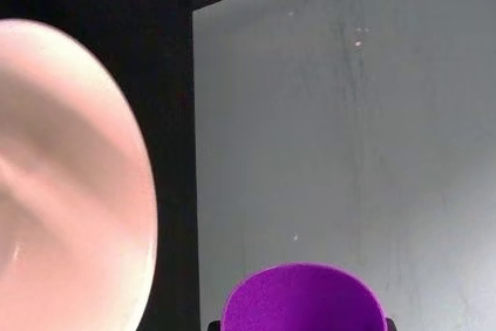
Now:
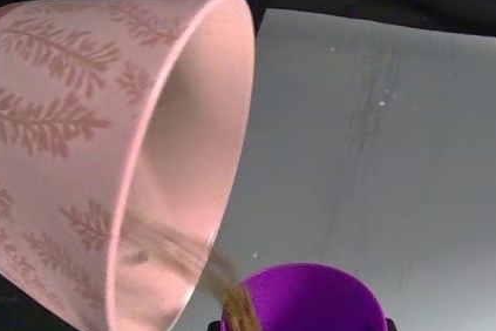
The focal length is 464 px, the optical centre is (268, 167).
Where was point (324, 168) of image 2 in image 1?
[327, 128]
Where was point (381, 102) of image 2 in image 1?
[357, 43]
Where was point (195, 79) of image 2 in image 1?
[66, 111]
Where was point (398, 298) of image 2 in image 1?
[448, 222]
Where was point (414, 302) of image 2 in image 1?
[466, 219]
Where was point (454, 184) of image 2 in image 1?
[460, 89]
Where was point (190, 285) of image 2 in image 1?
[141, 301]
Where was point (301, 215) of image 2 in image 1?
[324, 182]
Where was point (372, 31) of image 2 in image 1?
out of view
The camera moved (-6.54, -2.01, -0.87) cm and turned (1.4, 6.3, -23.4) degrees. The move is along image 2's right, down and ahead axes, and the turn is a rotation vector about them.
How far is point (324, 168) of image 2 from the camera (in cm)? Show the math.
Same point in image 1: (327, 128)
Lens distortion: small
Corrected for the turn = (327, 128) rotated by (-1.4, -6.3, 23.4) degrees = (285, 156)
Shift in x = 285 − 324 = -39 px
Pixels from centre = 285 − 268 = 17 px
Depth = (focal length × move right − pixels from centre × move ahead) / shift = (464 × (-6.54) − 17 × (-0.87)) / (-39) = (-3034.56 − (-14.79)) / (-39) = -3019.77 / (-39) = 77.4 cm
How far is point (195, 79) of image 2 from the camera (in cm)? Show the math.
Same point in image 1: (66, 111)
Lens distortion: small
Corrected for the turn = (66, 111) rotated by (-1.4, -6.3, 23.4) degrees = (44, 30)
Shift in x = 44 − 195 = -151 px
Pixels from centre = 44 − 268 = -224 px
Depth = (focal length × move right − pixels from centre × move ahead) / shift = (464 × (-6.54) − (-224) × (-0.87)) / (-151) = (-3034.56 − 194.88) / (-151) = -3229.44 / (-151) = 21.4 cm
